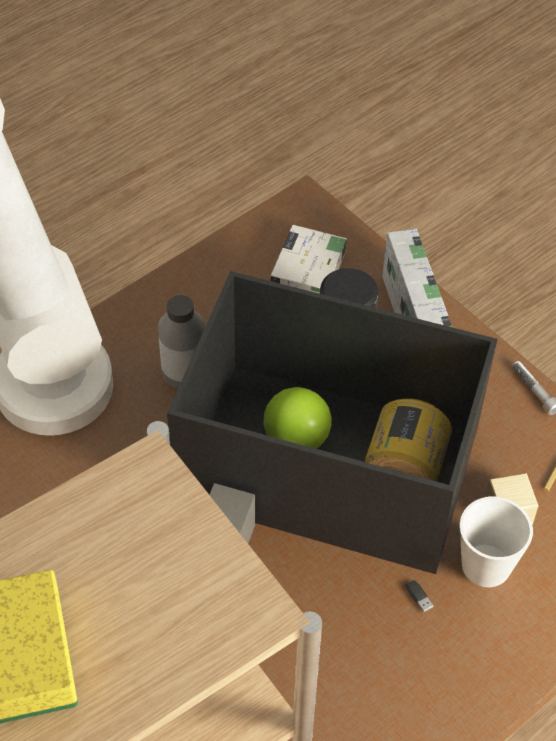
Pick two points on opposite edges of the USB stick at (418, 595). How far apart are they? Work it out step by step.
True span ~ 3.5 cm
Edges: (409, 582), (429, 609)
Apparent span = sqrt((429 - 409)**2 + (609 - 582)**2) = 34 px
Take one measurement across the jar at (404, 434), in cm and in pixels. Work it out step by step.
True span ~ 8.1 cm
Edges: (376, 426), (447, 447)
Apparent span = sqrt((447 - 376)**2 + (447 - 426)**2) = 74 px
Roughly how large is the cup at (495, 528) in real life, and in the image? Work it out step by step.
True span ~ 9.5 cm
Edges: (494, 496), (498, 584)
Apparent span = sqrt((498 - 494)**2 + (584 - 496)**2) = 88 px
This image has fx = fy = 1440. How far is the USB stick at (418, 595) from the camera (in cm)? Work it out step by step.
Depth = focal length * true span / apparent span = 1440 * 3.5 / 34 = 148.2 cm
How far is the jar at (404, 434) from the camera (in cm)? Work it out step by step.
Depth = focal length * true span / apparent span = 1440 * 8.1 / 74 = 157.6 cm
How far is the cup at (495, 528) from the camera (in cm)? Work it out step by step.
Depth = focal length * true span / apparent span = 1440 * 9.5 / 88 = 155.5 cm
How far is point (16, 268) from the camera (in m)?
1.444
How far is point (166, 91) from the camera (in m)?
3.232
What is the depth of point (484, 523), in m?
1.540
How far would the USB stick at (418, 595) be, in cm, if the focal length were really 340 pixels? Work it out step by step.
Depth = focal length * true span / apparent span = 340 * 3.5 / 34 = 35.0 cm
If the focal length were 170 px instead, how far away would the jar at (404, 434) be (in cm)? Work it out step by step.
Depth = focal length * true span / apparent span = 170 * 8.1 / 74 = 18.6 cm
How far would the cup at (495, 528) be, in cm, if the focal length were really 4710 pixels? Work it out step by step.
Depth = focal length * true span / apparent span = 4710 * 9.5 / 88 = 508.5 cm
